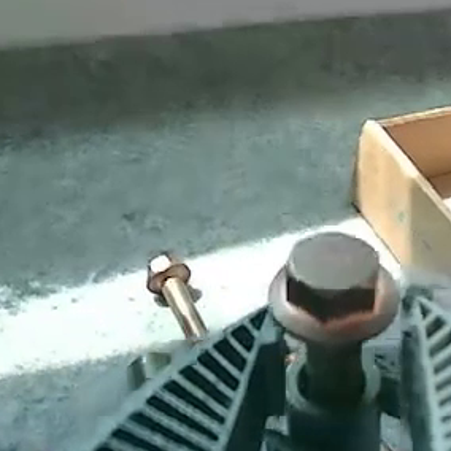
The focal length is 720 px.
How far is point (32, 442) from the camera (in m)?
0.260
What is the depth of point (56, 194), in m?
0.356
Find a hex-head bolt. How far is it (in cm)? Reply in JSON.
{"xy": [332, 296], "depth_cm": 10.8}
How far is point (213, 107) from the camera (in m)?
0.432
